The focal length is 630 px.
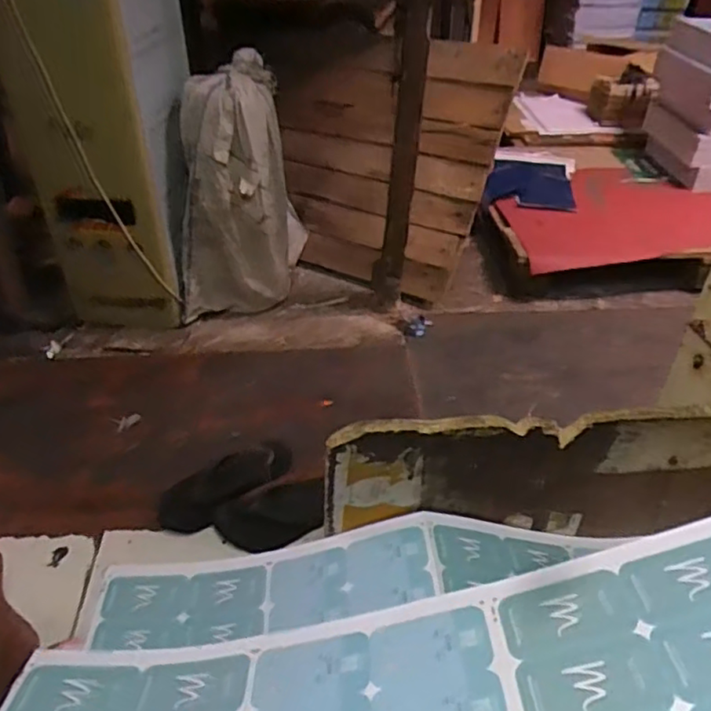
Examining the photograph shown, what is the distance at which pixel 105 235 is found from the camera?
1.427 metres

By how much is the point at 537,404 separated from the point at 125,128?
41.80 inches

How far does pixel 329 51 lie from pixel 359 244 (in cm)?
51.5

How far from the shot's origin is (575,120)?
2.519 m

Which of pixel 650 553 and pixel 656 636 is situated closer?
pixel 656 636

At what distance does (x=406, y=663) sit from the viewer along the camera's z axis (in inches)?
18.93

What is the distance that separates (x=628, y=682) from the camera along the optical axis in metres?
0.416

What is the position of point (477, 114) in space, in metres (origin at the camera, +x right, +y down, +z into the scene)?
(0.309, -0.610, 1.587)

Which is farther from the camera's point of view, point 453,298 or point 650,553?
point 453,298

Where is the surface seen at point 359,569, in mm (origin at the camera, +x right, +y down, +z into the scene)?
(5, 247, 725)

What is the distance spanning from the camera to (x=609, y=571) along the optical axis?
1.598 ft

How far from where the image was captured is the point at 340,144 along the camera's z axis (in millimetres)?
1690

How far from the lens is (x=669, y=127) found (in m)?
2.280

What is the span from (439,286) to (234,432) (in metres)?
0.721

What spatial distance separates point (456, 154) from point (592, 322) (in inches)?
21.47

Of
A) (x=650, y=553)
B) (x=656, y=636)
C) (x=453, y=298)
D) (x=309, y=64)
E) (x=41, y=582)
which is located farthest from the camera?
(x=453, y=298)

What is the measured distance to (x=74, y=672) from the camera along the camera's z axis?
528mm

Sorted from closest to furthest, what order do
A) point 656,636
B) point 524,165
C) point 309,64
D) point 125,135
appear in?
point 656,636
point 125,135
point 309,64
point 524,165

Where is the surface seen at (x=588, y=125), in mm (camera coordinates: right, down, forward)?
(917, -908, 2474)

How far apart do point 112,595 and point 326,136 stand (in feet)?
4.209

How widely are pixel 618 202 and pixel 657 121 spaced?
0.583m

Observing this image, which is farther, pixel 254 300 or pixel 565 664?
pixel 254 300

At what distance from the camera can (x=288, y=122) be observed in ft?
5.299
